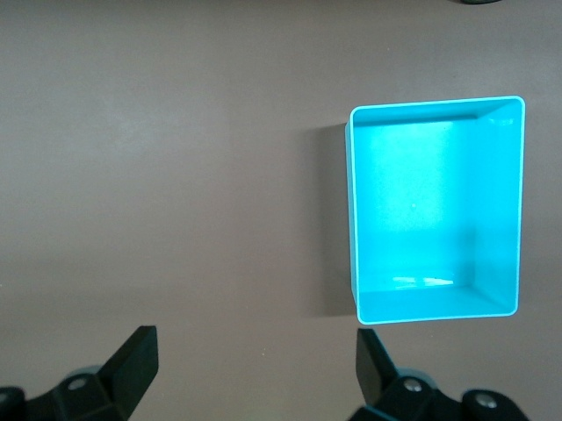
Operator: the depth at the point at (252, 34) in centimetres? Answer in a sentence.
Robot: From the look of it, the point at (252, 34) is 54.8 cm from the camera.
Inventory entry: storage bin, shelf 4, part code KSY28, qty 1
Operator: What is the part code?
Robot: KSY28
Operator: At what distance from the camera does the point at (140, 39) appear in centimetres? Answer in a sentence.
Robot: From the lens, the point at (140, 39) is about 55.1 cm away.
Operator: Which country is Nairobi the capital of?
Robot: Kenya
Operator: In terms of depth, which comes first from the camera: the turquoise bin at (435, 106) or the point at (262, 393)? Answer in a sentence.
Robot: From the camera's viewpoint, the closer of the turquoise bin at (435, 106) and the point at (262, 393) is the turquoise bin at (435, 106).
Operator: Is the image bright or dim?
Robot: Somewhat dim, but clear
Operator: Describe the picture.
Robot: An empty bright blue rectangular bin sits on a plain grey-brown surface, with two black gripper fingers at the bottom edge.
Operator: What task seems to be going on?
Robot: Unclear; perhaps approaching or reaching for a bin
